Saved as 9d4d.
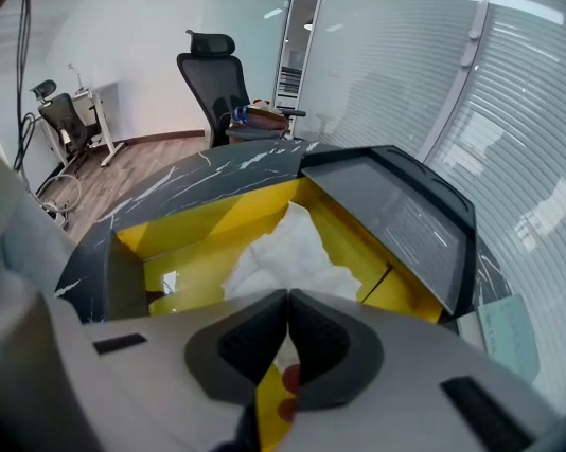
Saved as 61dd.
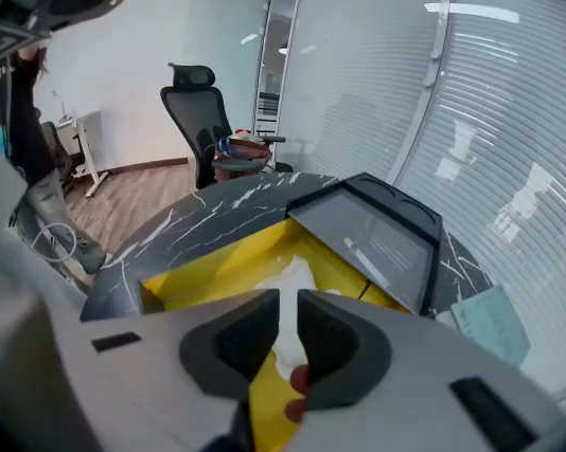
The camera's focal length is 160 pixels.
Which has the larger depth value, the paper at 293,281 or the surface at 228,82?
surface at 228,82
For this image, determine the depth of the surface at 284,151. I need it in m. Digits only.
1.21
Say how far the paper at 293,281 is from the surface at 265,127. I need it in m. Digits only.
2.66
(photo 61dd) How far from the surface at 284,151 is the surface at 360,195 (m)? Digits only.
1.09
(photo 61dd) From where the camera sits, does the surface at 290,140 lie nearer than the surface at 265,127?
Yep.
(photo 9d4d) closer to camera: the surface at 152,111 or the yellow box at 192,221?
yellow box at 192,221
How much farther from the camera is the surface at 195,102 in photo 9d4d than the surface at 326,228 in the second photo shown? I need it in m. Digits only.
1.23
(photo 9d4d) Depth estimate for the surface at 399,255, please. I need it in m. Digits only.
0.12
